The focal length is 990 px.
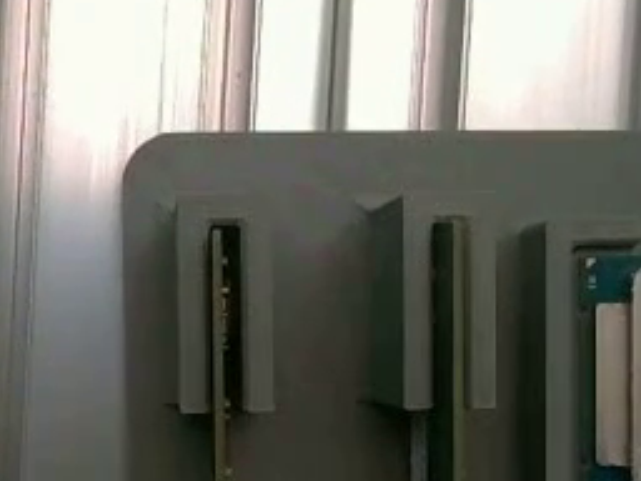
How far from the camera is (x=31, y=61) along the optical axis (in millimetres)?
189

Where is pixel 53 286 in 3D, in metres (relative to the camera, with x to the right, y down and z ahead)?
(-0.050, 0.008, 0.181)

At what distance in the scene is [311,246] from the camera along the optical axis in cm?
18.4

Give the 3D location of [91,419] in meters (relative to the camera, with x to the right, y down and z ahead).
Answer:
(-0.043, 0.033, 0.179)

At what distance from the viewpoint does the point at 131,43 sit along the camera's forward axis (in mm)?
189

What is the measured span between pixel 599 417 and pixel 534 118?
0.194 feet

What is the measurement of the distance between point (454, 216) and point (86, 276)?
0.068 m

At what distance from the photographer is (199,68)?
0.191 m

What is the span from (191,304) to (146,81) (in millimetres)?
51

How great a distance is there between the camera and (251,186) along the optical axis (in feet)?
0.604

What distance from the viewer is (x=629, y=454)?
6.98 inches

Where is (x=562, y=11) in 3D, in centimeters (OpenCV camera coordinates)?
(4.5, -4.3, 20.5)

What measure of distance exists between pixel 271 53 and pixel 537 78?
0.168ft

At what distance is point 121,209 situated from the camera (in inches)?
7.17

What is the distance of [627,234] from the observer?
0.183m

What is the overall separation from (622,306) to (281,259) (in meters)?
0.060

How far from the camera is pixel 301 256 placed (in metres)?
0.183

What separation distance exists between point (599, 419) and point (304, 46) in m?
0.087
